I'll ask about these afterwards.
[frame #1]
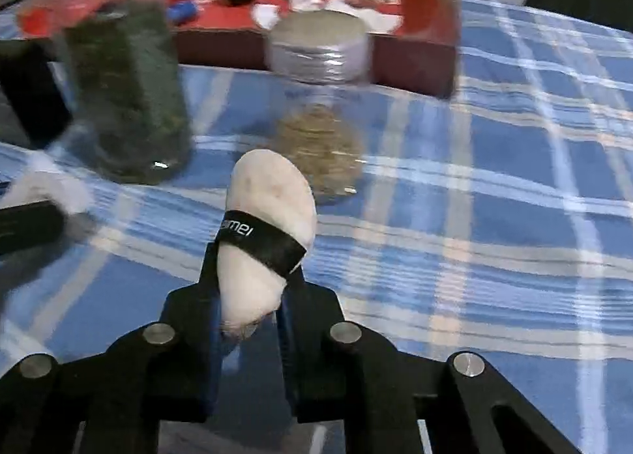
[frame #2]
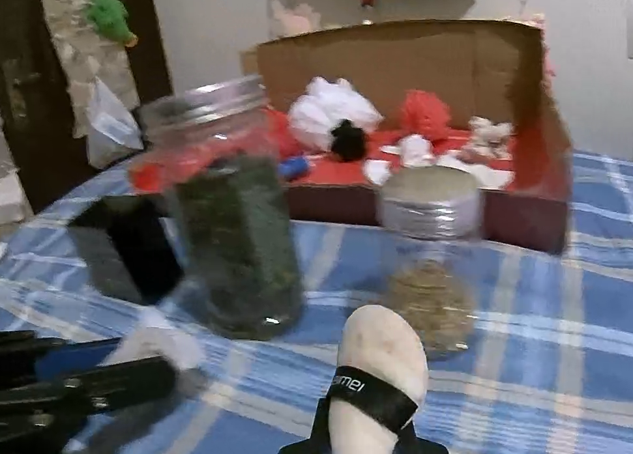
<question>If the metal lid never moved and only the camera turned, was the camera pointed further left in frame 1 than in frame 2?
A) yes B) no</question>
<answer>B) no</answer>
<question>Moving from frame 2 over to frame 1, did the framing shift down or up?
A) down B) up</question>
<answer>A) down</answer>
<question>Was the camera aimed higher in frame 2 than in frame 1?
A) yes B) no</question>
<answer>A) yes</answer>
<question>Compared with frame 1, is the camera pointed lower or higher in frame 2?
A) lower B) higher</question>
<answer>B) higher</answer>
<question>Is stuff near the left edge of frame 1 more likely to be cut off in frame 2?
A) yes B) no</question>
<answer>B) no</answer>
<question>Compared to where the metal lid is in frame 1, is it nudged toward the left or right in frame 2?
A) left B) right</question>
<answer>B) right</answer>
